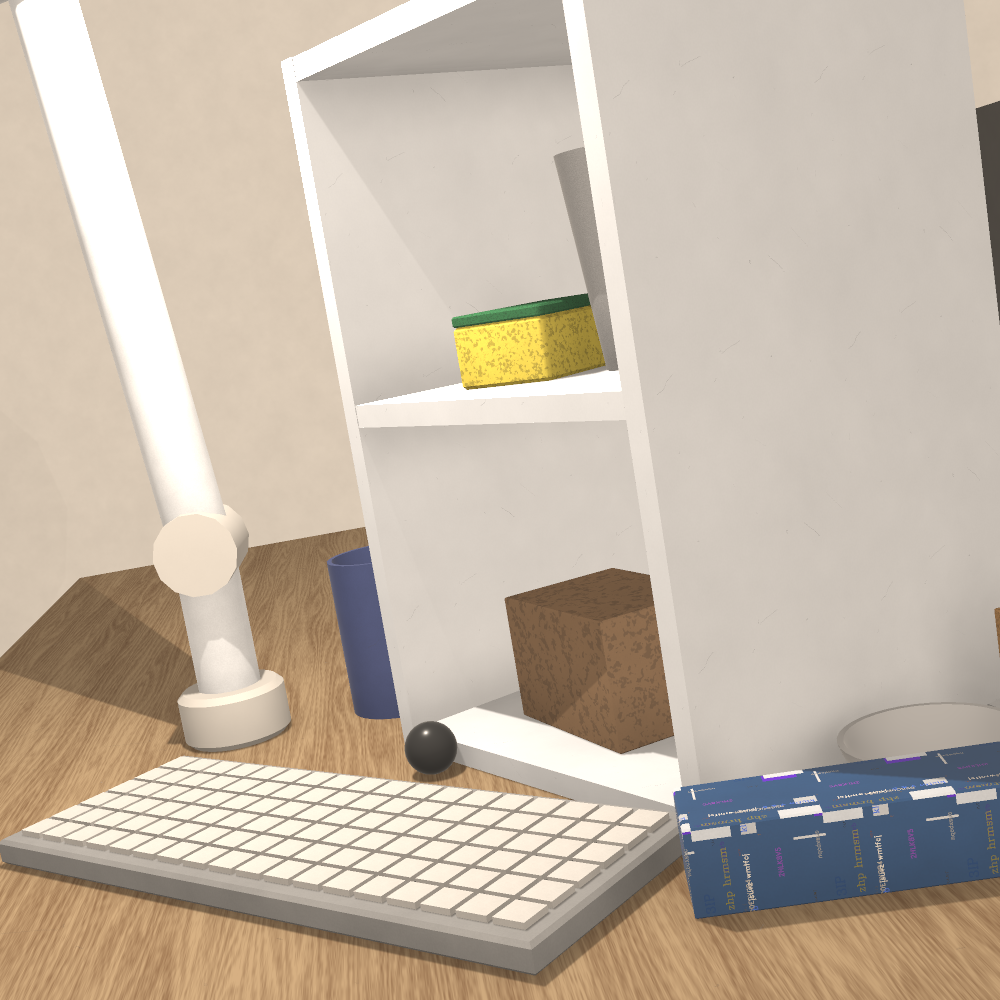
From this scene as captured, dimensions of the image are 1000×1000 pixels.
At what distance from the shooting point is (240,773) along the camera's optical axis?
0.799 meters

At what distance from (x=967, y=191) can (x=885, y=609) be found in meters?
0.222

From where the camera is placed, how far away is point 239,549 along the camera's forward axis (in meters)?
0.903

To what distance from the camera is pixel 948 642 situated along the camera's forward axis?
0.739 meters

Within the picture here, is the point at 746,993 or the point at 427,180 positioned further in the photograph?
the point at 427,180

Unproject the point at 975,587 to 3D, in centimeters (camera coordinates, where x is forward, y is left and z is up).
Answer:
(75.1, -25.0, -4.6)

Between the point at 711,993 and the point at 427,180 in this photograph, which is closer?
the point at 711,993

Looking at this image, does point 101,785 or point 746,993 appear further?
point 101,785

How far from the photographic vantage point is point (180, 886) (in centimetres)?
67.2

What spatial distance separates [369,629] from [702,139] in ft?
1.340

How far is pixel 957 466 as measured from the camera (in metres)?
0.739

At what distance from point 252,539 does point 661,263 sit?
2.769 m

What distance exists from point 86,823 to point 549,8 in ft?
1.585

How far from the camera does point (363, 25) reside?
28.36 inches

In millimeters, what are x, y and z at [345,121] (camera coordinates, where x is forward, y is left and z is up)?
(803, 87, 213)

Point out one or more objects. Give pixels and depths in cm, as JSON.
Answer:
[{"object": "ball", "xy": [430, 747], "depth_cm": 78.3}, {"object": "keyboard", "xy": [363, 855], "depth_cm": 65.0}]

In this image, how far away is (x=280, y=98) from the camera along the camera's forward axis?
3161 mm

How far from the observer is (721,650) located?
2.111 feet
